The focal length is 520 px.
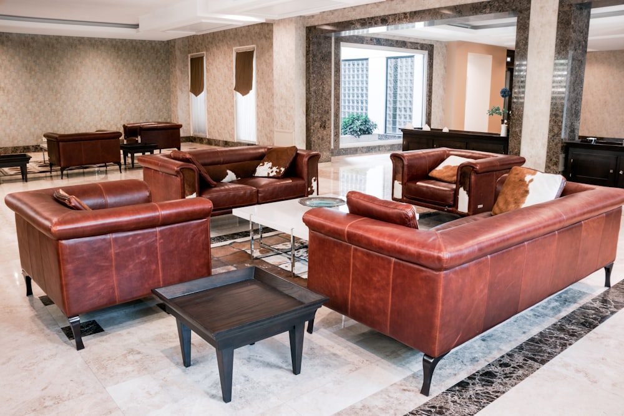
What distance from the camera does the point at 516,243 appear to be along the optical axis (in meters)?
2.67

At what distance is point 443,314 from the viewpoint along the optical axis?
7.75ft

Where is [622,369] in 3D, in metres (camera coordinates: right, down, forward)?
(1.61, 0.84, 2.68)

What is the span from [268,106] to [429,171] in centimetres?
623

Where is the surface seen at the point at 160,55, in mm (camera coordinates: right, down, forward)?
(-4275, -4319, 14578)

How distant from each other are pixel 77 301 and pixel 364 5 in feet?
24.7

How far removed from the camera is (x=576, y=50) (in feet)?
21.9

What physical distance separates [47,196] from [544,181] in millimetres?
3430

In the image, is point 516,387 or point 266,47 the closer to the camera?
point 516,387

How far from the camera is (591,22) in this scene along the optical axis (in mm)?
10414

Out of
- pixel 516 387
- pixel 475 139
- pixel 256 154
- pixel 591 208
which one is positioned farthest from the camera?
pixel 475 139

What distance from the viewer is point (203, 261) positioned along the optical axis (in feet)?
11.1

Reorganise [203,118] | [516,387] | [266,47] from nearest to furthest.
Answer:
1. [516,387]
2. [266,47]
3. [203,118]

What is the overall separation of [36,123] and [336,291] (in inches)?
489

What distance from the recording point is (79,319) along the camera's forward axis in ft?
9.84

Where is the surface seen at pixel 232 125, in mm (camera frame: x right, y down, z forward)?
(-1971, -2056, 12781)

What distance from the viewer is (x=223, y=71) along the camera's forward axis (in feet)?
42.2

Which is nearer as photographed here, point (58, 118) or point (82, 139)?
point (82, 139)

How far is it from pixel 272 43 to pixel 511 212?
931 cm

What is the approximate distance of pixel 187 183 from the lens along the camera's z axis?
513cm

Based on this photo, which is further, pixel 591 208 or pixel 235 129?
pixel 235 129

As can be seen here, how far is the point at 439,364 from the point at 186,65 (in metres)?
13.3

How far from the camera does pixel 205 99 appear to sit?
45.5ft
